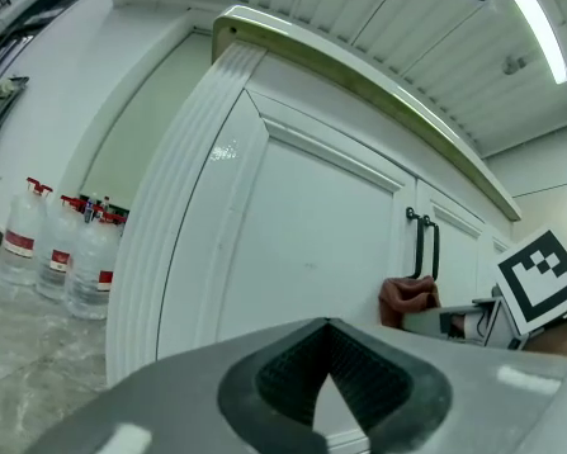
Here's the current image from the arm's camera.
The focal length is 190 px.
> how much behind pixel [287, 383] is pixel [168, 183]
9.8 cm
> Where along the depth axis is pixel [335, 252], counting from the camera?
20.8 cm
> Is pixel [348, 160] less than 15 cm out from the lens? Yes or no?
No
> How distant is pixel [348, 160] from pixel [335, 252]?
12.0 cm
